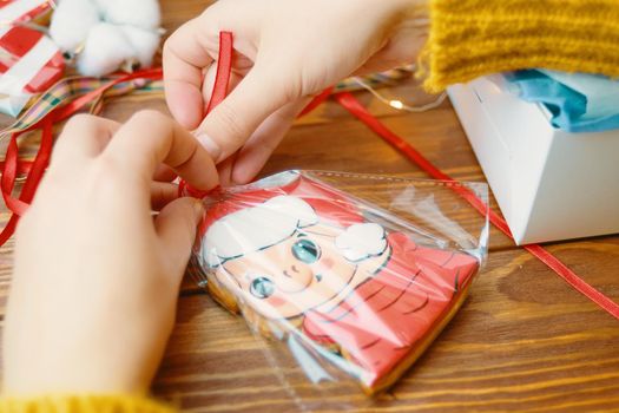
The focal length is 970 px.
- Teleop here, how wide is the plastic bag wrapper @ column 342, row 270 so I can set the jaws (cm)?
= 9.5
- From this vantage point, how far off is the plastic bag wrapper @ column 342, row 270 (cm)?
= 32.0
